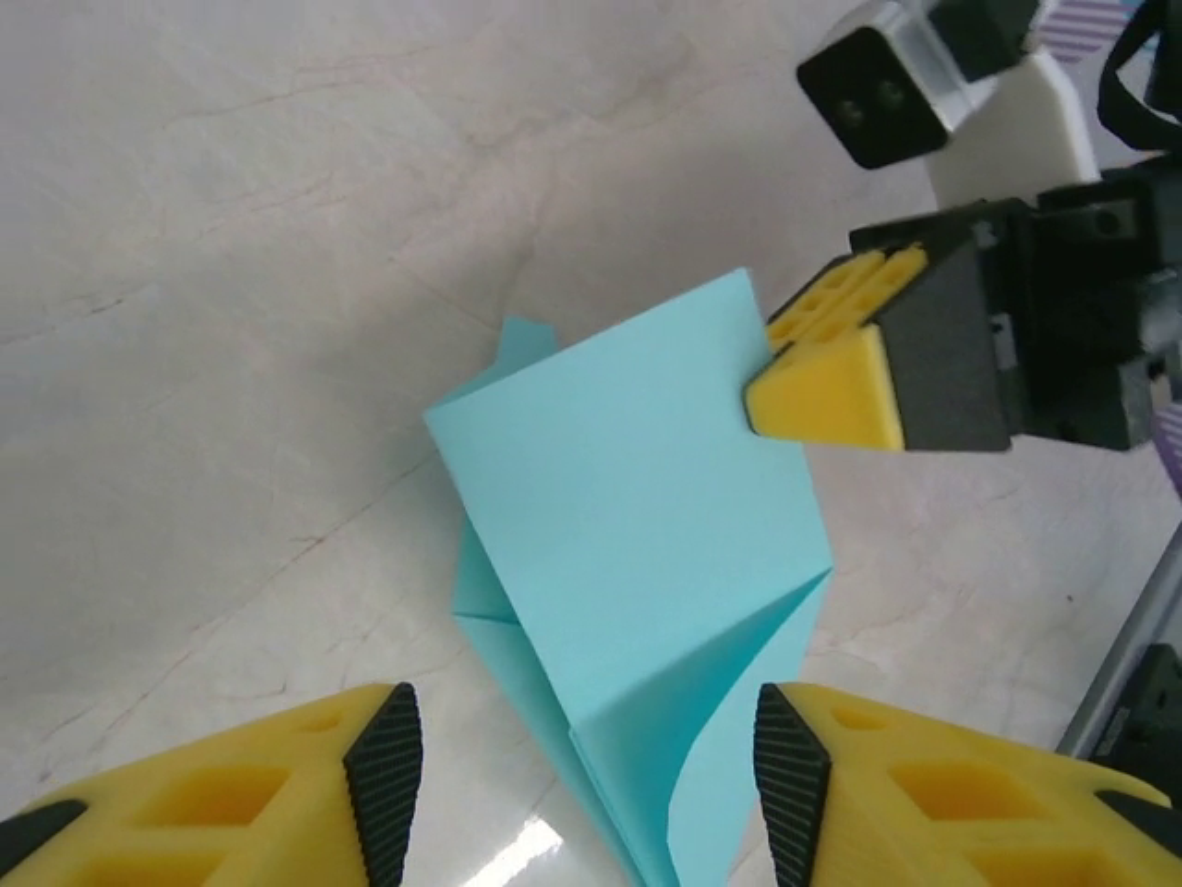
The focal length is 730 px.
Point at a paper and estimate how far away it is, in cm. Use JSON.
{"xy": [647, 562], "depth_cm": 19.8}
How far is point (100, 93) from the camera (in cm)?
19.6
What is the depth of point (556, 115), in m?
0.288
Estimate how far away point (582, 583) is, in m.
0.194
